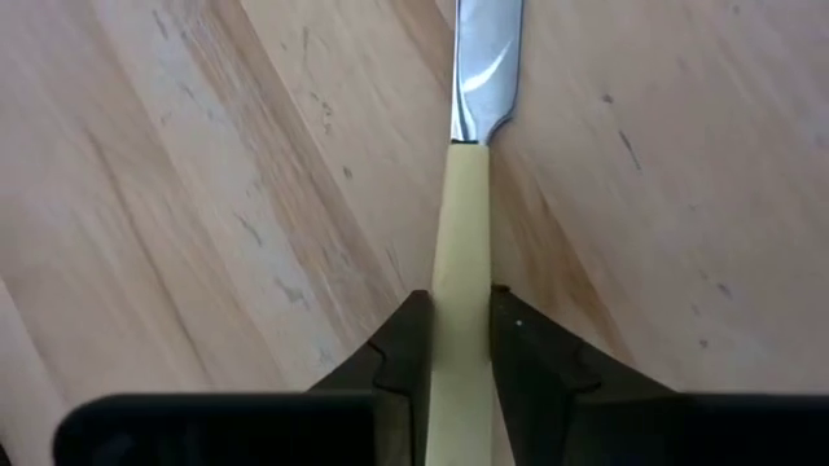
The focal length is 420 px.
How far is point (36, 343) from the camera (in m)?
0.132
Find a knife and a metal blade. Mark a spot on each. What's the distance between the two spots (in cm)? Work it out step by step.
Knife: at (468, 276), depth ≈ 9.2 cm
Metal blade: at (479, 25), depth ≈ 8.7 cm
Gap across the image ≈ 5.3 cm
Depth gap = 9.2 - 8.7 = 0.5 cm
Distance = √(gap across the image² + depth gap²) = √(5.3² + 0.5²) = 5.3 cm
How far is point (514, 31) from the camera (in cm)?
8.5
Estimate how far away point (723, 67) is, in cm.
7.9
